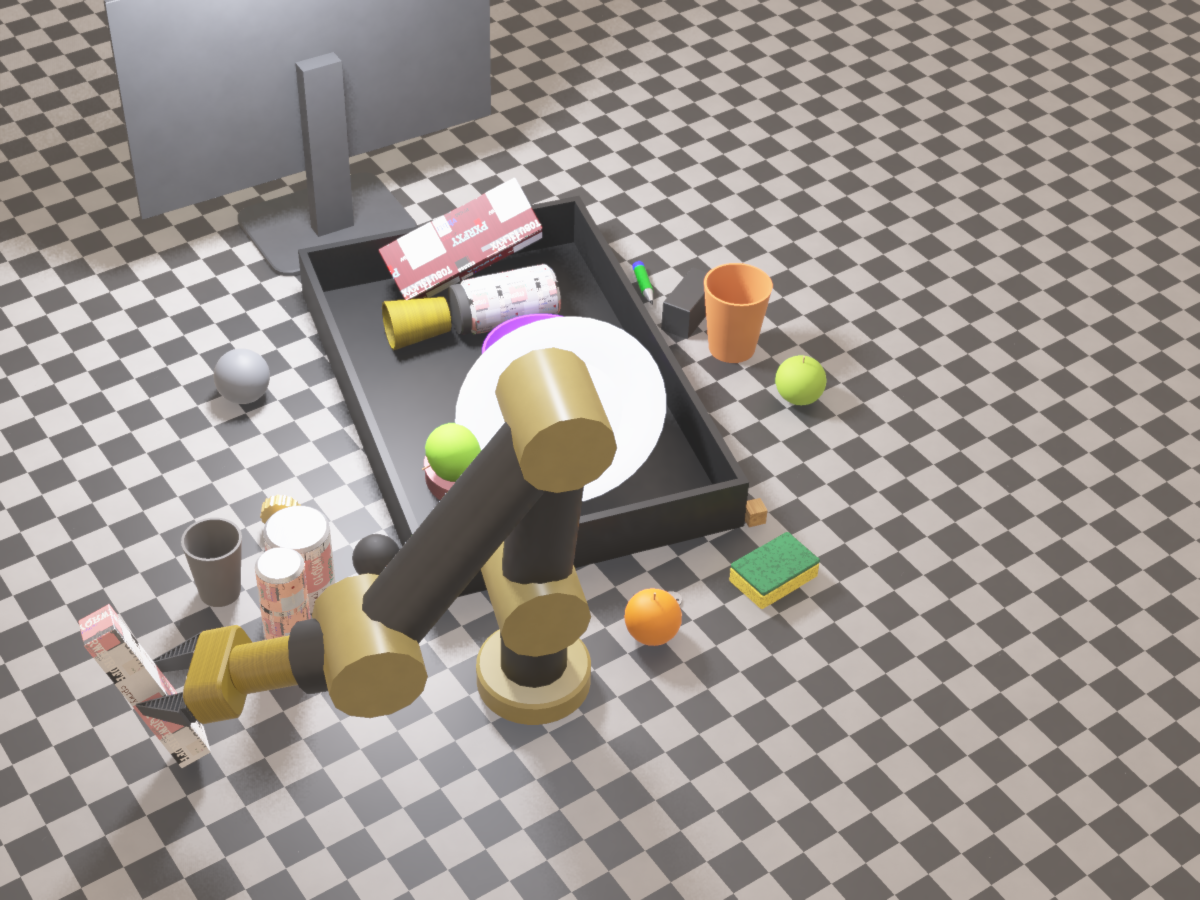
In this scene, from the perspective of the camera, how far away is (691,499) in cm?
222.6

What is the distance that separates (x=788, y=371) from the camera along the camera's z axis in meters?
2.421

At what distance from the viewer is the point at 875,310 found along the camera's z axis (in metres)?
2.600

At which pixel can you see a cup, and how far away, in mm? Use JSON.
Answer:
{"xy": [414, 320], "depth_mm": 2471}

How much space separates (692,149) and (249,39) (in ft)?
2.403

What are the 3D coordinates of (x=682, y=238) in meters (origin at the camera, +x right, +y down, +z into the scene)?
(0.118, -0.302, 2.705)

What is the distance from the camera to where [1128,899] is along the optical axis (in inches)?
75.86

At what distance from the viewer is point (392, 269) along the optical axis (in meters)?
2.500

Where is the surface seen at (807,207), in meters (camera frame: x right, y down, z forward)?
(0.303, -0.354, 2.767)

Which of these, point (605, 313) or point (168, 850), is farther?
point (605, 313)

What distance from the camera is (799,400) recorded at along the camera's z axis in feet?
7.961

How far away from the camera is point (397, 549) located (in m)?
2.191

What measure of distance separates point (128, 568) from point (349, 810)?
17.45 inches

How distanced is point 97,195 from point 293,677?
1127 mm

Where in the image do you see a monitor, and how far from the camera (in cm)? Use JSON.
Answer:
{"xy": [291, 104], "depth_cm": 253.5}

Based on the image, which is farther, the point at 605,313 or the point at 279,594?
the point at 605,313

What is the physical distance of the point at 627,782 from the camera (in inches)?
79.30

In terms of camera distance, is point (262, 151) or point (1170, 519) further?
point (262, 151)

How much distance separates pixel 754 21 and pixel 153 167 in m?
1.118
